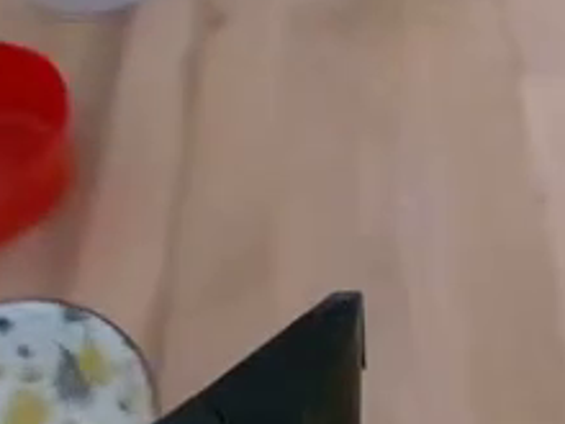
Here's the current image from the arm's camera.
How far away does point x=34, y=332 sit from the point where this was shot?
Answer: 36 cm
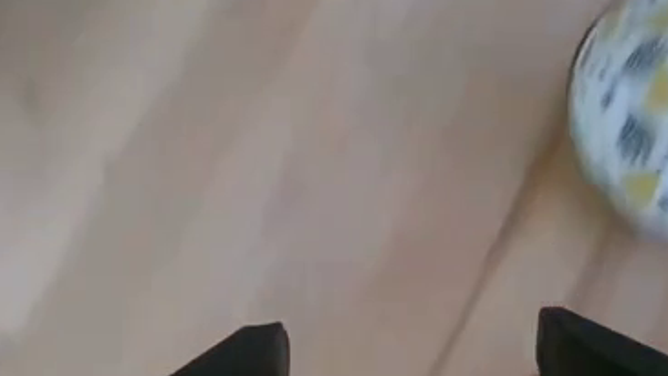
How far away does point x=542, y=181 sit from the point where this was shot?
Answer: 30 cm
